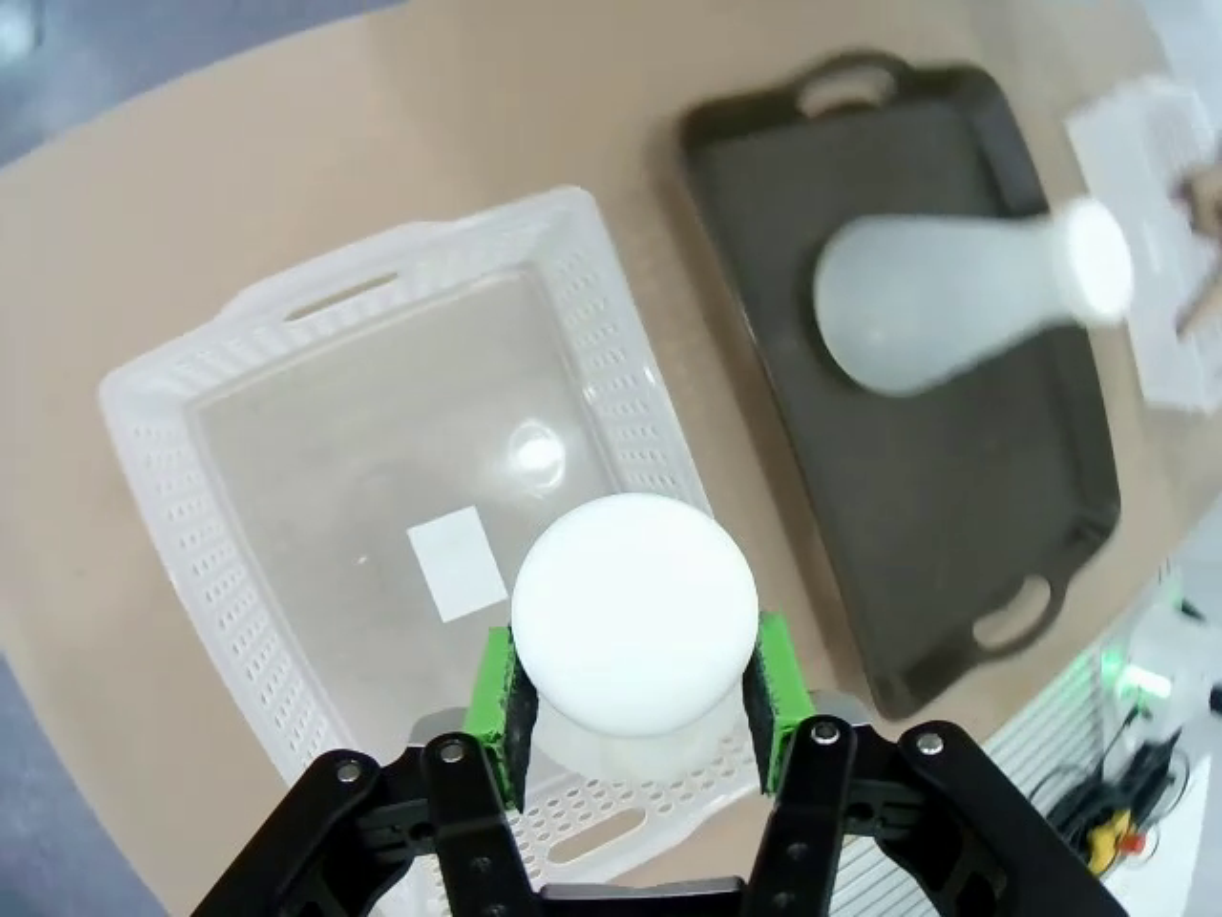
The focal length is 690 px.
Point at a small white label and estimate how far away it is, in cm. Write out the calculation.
Position in the image: (451, 545)
Edges: (441, 519), (475, 610)
Size in pixels = sqrt((475 - 441)^2 + (610 - 519)^2) = 97 px
Real size: about 4.9 cm
Distance from the camera = focal length * real size / size in pixels = 690 * 4.9 / 97 = 34.9 cm
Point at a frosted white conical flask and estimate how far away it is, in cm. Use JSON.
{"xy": [923, 297], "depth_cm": 30.7}
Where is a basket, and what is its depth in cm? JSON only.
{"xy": [350, 457], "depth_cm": 31.4}
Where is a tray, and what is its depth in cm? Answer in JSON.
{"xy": [969, 488], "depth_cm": 42.5}
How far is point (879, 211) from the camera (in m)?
0.39
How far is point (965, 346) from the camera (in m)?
0.31
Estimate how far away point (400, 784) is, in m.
0.10
